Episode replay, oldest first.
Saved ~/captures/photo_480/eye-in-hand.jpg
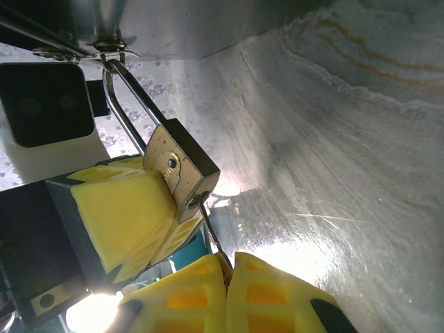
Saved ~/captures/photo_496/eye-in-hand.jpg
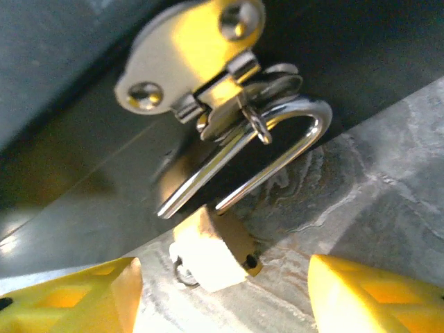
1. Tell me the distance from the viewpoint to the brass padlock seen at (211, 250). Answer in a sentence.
The distance between the lens and the brass padlock seen at (211, 250) is 3.7 in.
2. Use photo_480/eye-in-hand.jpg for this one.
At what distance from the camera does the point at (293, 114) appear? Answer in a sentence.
The z-distance from the camera to the point at (293, 114) is 3.5 in.
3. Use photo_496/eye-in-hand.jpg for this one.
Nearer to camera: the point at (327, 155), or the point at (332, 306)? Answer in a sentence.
In the comparison between the point at (327, 155) and the point at (332, 306), the closer to the camera is the point at (332, 306).
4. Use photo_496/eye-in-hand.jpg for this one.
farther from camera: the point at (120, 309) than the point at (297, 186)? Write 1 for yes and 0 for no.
0
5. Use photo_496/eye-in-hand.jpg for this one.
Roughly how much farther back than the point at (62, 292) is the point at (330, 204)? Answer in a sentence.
From the viewpoint, the point at (330, 204) is farther than the point at (62, 292) by approximately 1.0 in.
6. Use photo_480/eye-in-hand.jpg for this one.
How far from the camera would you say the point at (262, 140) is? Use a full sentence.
The distance from the camera to the point at (262, 140) comes out to 4.6 in.
